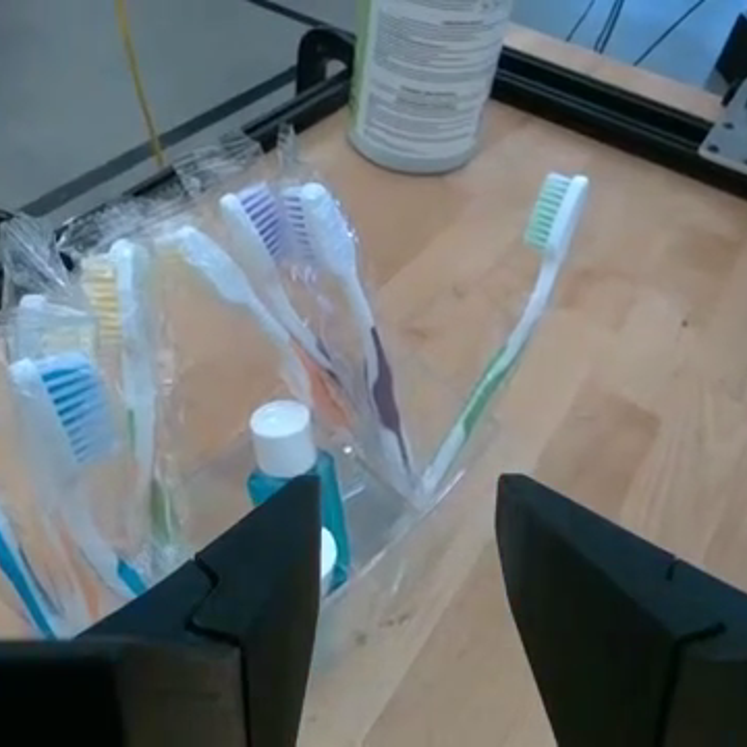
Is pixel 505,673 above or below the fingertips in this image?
below
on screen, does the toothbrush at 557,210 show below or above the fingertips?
above
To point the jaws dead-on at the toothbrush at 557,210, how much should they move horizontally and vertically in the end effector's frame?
6.6 centimeters to the right, 3.1 centimeters up
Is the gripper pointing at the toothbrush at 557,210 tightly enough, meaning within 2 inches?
no
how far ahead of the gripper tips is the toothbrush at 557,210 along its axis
15.0 centimeters
